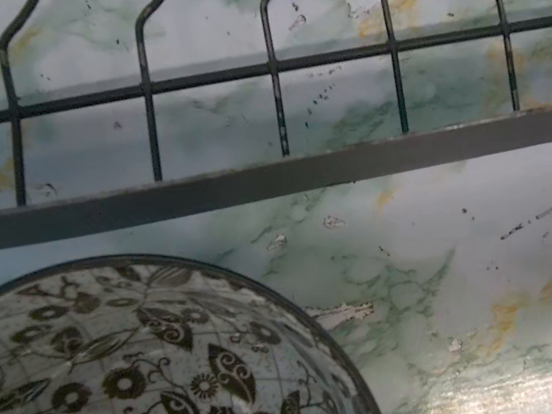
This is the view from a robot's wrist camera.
Input: What's the range from the camera to pixel (407, 374)? Tell me briefly.
Output: Depth: 15.6 centimeters.
Input: Determine the distance from pixel (364, 288) to pixel (42, 102). Tell me briefly.
Output: 11.2 centimeters or so.
Input: Camera-to-pixel (550, 249) range? Tell me briefly.
Output: That's 15.1 centimeters.
Input: In the actual world, pixel (449, 382) is how far from pixel (550, 249)? Tell me briefly.
Output: Close to 5.8 centimeters.
Input: Determine whether pixel (357, 126) is located at a distance greater than 10 centimeters from the camera. (yes/no)
Output: Yes.
